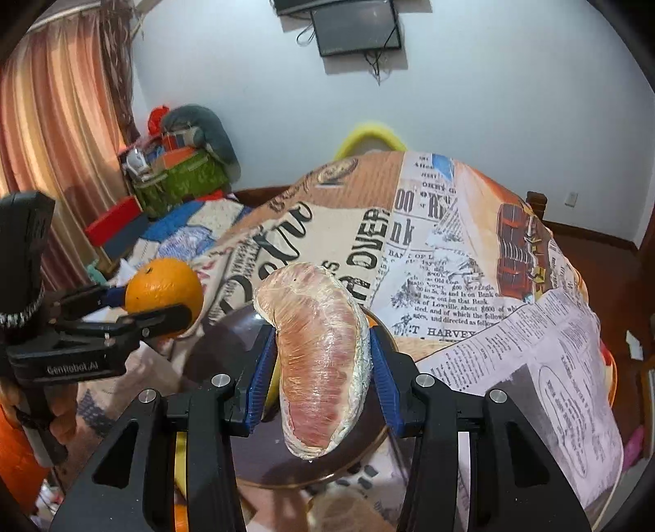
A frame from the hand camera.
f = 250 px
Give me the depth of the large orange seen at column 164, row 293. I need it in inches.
The depth is 5.9 inches.

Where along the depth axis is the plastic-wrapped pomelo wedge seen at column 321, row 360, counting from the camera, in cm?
10.0 centimetres, roughly.

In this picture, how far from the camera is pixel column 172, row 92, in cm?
About 125.3 centimetres.

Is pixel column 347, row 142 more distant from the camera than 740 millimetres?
yep

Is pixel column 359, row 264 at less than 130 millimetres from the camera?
nope

